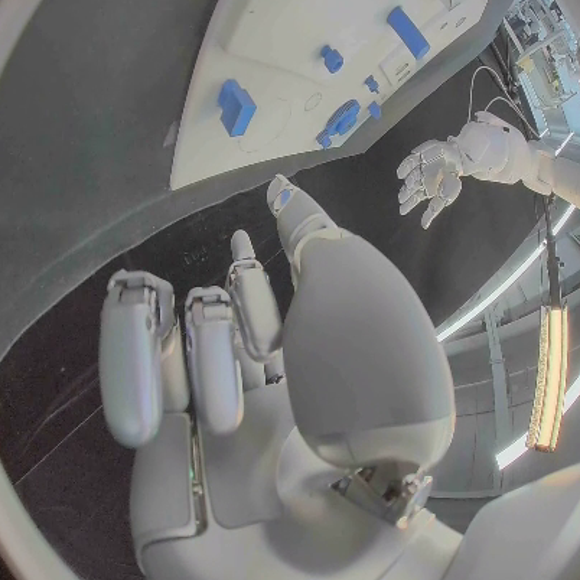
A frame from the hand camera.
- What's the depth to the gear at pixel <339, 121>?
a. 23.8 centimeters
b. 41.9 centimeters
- a
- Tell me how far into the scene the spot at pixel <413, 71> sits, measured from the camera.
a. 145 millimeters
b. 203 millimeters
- b
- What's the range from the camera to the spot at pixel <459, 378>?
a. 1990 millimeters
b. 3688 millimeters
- a
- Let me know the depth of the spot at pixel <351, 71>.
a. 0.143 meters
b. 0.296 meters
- a
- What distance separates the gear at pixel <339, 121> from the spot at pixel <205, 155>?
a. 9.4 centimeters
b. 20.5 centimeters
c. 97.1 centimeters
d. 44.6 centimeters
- b
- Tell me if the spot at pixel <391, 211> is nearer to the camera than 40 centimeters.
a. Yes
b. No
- b
